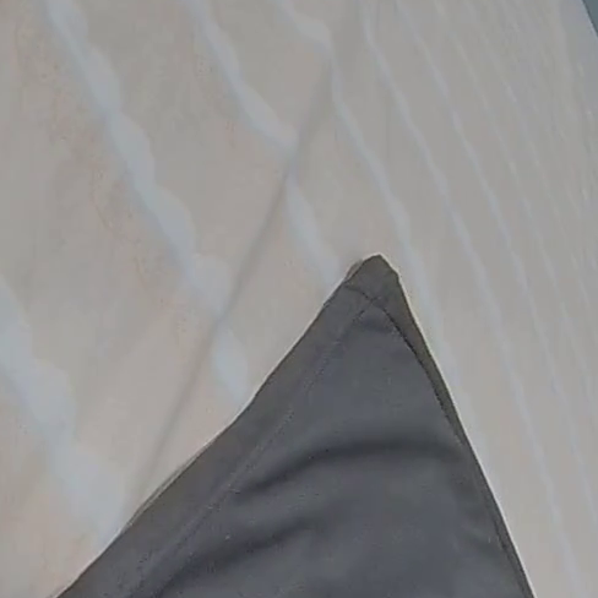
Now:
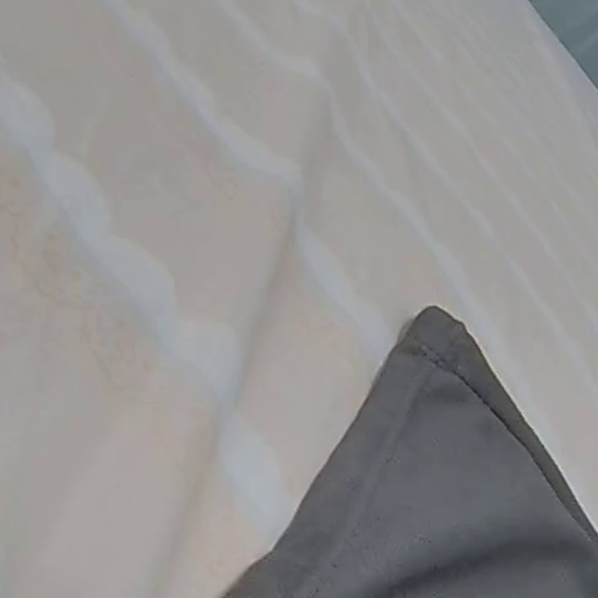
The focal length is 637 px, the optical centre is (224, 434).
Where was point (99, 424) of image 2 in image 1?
[140, 327]
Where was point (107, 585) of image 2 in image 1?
[136, 431]
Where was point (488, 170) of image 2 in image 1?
[457, 128]
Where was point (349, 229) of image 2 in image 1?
[326, 184]
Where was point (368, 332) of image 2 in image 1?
[324, 272]
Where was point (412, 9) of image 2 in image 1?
out of view
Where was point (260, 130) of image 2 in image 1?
[271, 93]
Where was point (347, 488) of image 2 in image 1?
[290, 385]
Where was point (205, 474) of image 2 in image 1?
[200, 366]
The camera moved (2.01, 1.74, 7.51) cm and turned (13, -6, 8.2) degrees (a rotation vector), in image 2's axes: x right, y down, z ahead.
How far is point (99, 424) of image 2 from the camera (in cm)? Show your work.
In image 1: (140, 327)
Lens distortion: small
Corrected for the turn = (140, 327) rotated by (-13, 6, -8.2) degrees = (204, 481)
Parallax in x = 204 - 99 = 105 px
Pixels from centre = 204 - 224 = -20 px
Depth = (focal length * move right - pixels from centre * move ahead) / parallax = (637 * 2.01 - (-20) * 7.51) / 105 = (1280.37 - (-150.2)) / 105 = 1430.57 / 105 = 13.6 cm
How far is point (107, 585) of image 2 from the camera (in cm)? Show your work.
In image 1: (136, 431)
Lens distortion: small
Corrected for the turn = (136, 431) rotated by (-13, 6, -8.2) degrees = (213, 585)
Parallax in x = 213 - 107 = 106 px
Pixels from centre = 213 - 224 = -11 px
Depth = (focal length * move right - pixels from centre * move ahead) / parallax = (637 * 2.01 - (-11) * 7.51) / 106 = (1280.37 - (-82.61)) / 106 = 1362.98 / 106 = 12.9 cm
